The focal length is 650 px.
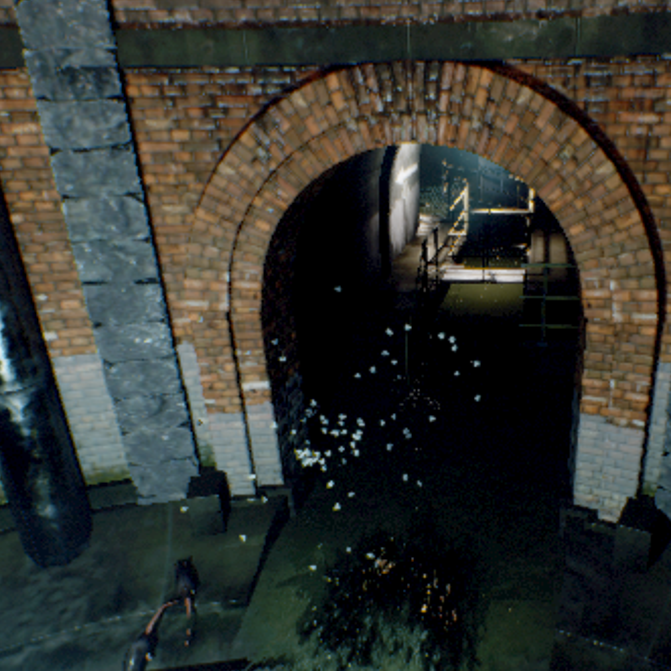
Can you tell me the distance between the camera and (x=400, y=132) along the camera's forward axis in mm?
5945

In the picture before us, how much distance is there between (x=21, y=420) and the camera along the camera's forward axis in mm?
6267

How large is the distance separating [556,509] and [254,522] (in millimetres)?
3379

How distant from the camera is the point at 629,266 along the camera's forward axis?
528cm

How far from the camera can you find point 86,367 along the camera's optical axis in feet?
22.6

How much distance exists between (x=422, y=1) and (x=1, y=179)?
3.91 m

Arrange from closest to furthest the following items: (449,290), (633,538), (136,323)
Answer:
1. (633,538)
2. (136,323)
3. (449,290)

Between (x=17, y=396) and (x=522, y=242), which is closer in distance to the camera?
(x=17, y=396)

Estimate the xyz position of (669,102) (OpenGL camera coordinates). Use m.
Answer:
(2.64, 1.83, -4.88)

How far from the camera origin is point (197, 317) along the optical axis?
6687mm

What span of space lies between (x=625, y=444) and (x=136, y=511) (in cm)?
509

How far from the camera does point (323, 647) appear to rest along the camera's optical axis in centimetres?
586

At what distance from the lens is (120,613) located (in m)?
6.20

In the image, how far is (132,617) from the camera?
6.17m

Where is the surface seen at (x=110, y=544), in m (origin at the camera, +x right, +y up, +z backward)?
(-2.23, -2.15, -6.95)

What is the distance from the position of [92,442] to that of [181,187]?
110 inches

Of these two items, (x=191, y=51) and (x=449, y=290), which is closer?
(x=191, y=51)

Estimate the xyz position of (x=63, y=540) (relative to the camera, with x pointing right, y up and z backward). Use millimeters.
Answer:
(-2578, -2021, -6717)

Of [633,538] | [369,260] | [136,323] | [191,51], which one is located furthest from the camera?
[369,260]

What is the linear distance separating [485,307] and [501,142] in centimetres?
961

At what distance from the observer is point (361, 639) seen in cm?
588

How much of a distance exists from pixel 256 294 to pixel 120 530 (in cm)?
283

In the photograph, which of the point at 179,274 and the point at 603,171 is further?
the point at 179,274
